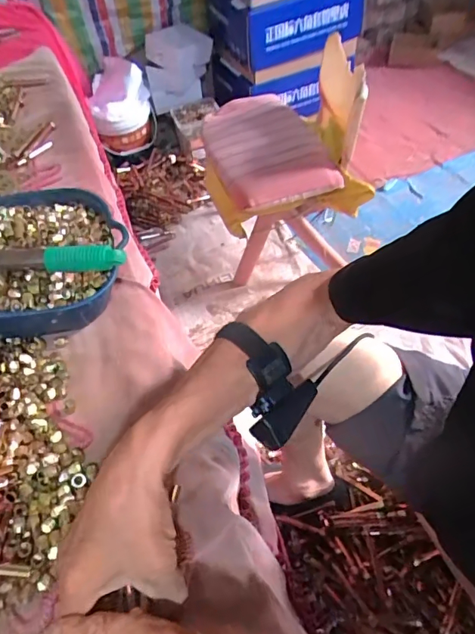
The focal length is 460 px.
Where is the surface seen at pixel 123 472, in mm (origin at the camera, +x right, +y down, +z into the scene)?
(-78, 106, 317)

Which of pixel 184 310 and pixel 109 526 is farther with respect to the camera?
pixel 184 310

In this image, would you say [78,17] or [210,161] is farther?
[78,17]

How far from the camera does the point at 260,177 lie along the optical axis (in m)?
0.984

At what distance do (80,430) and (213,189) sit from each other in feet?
2.150

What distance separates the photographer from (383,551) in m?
0.763

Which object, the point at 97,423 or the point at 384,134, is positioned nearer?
the point at 97,423

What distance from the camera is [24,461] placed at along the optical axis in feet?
1.547

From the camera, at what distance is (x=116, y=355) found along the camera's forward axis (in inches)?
21.95

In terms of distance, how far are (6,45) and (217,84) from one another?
78.4 centimetres

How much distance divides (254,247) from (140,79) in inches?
31.97

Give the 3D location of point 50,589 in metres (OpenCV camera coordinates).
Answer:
(-0.165, 0.241, 0.409)

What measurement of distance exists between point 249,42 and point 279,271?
28.67 inches

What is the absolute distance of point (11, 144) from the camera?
2.796ft

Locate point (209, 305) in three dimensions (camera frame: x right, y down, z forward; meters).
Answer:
(-0.073, -0.030, 1.190)

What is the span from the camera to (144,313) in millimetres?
591

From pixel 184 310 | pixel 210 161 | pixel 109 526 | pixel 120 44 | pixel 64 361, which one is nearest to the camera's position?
pixel 109 526

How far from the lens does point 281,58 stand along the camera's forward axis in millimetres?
1484

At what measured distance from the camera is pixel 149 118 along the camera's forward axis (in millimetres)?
1556

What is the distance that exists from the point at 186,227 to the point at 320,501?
895 mm

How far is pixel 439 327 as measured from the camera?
39.1cm

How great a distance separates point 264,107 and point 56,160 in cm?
58.9

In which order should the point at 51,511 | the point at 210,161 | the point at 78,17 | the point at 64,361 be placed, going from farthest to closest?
the point at 78,17
the point at 210,161
the point at 64,361
the point at 51,511
